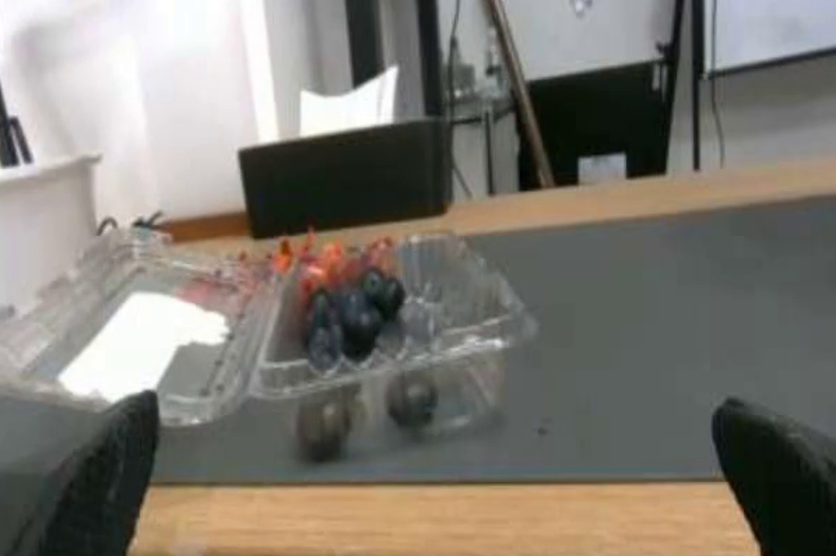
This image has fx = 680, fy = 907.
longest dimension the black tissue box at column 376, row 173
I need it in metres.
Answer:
0.219 metres
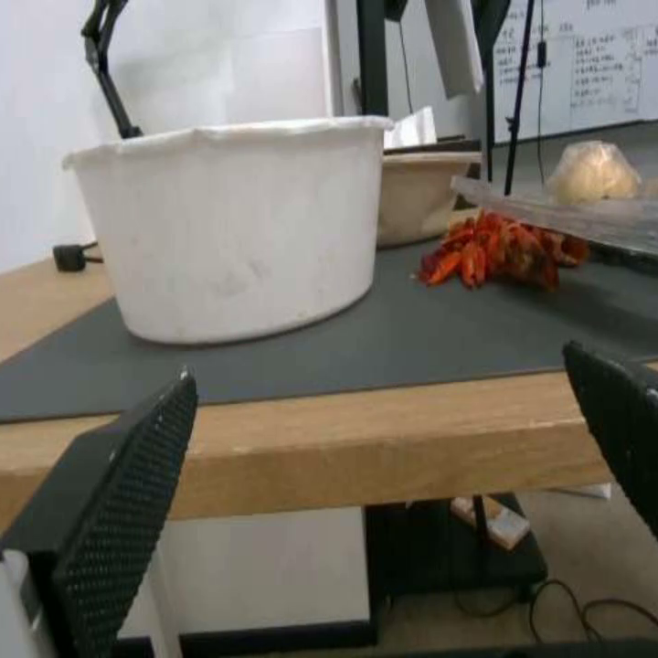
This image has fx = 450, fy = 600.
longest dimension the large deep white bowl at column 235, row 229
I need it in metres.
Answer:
0.181 metres
